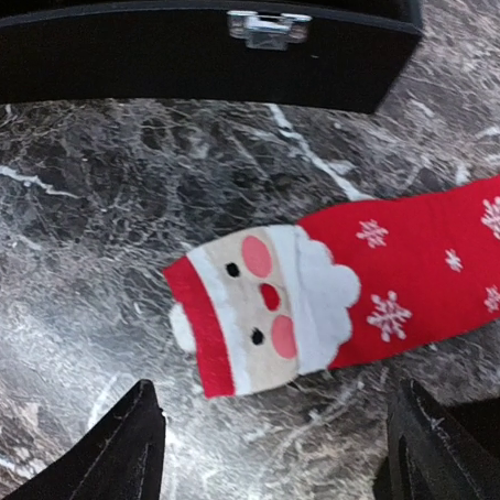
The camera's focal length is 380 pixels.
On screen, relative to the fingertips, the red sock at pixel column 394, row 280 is higher.
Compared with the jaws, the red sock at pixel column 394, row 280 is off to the right.
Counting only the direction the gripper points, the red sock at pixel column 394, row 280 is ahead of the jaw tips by 89 millimetres.
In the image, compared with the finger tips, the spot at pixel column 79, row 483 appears lower.
